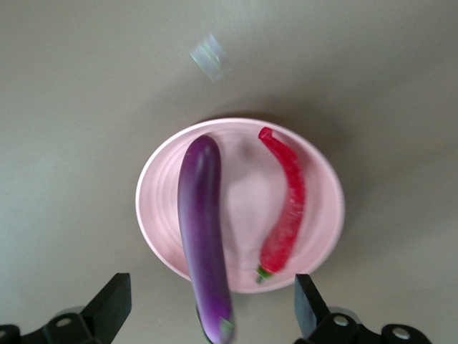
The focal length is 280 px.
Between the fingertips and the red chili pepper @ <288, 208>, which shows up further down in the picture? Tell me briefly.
The fingertips are further down in the picture.
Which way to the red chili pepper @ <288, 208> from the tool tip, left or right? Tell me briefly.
I'm going with right.
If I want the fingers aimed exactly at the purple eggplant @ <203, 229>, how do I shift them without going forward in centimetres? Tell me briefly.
That's 1.5 cm to the left and 0.4 cm up.
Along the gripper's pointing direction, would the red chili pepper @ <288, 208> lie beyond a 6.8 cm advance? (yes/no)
yes
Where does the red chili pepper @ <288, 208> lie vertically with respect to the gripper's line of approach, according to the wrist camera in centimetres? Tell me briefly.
The red chili pepper @ <288, 208> is 2.2 cm up.
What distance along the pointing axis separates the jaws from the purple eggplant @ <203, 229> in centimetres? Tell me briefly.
Approx. 9.3 cm.
